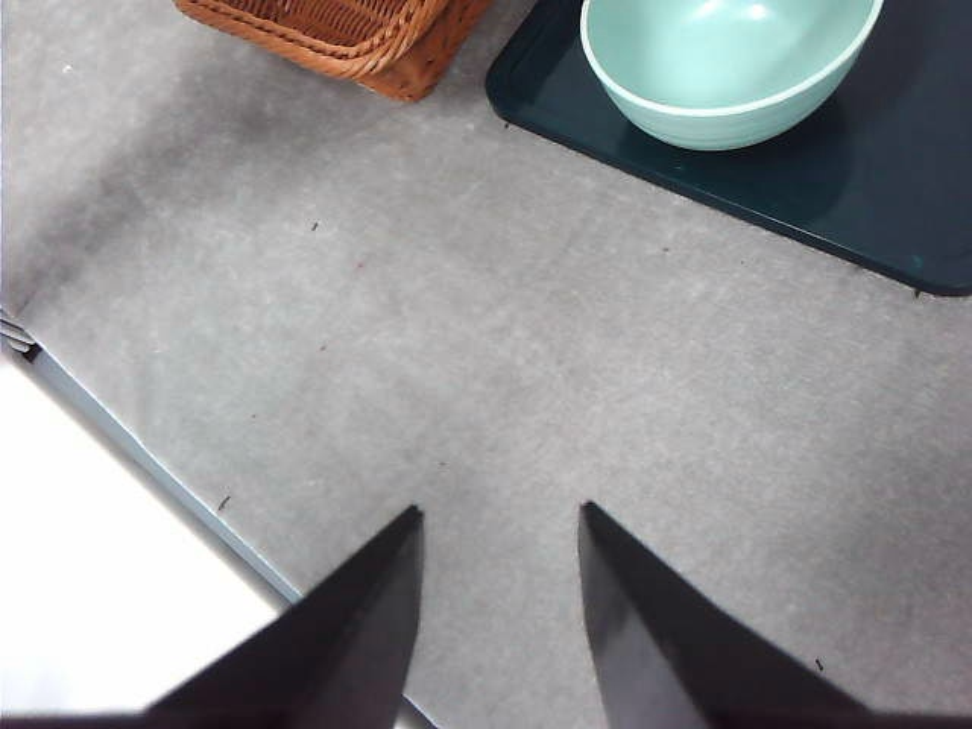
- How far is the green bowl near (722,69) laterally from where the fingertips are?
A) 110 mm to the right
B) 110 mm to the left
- A
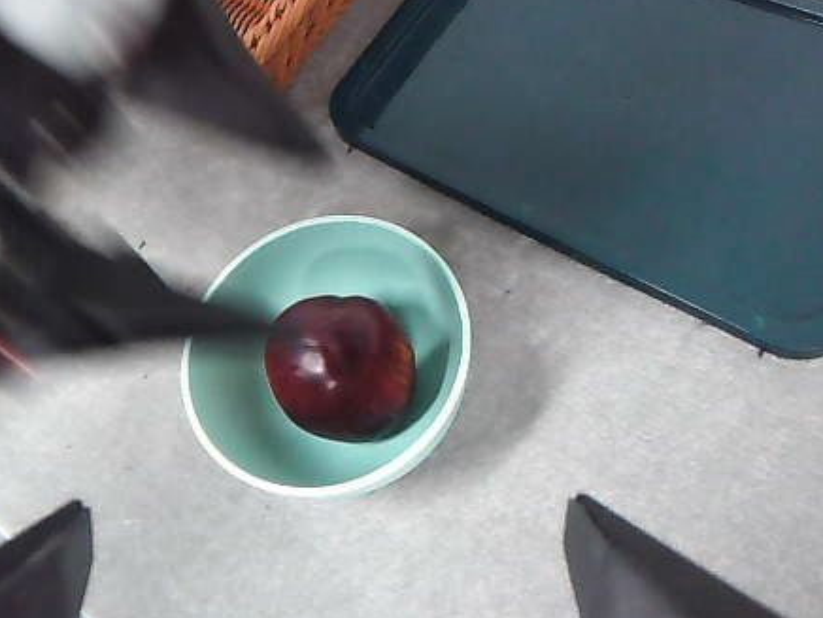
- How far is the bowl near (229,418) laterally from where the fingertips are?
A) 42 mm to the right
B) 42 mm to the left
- B
